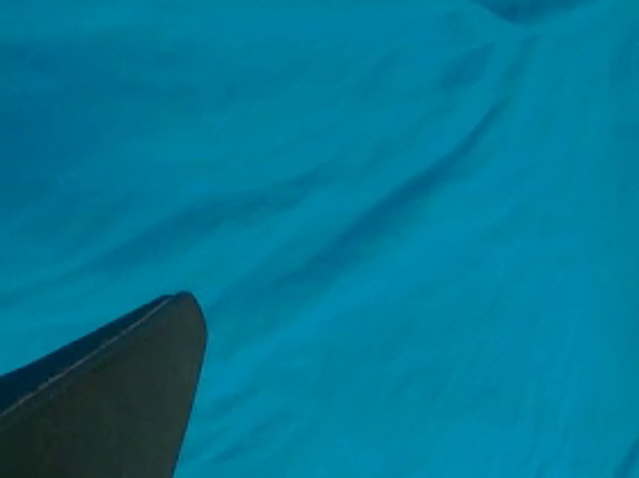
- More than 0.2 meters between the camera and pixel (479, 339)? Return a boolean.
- true
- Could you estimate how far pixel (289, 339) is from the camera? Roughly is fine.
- 28 centimeters
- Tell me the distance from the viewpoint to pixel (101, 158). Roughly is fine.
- 22 centimeters
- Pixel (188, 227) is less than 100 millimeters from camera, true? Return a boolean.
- false
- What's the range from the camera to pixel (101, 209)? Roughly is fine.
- 23 centimeters
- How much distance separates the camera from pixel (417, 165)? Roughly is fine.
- 31 centimeters
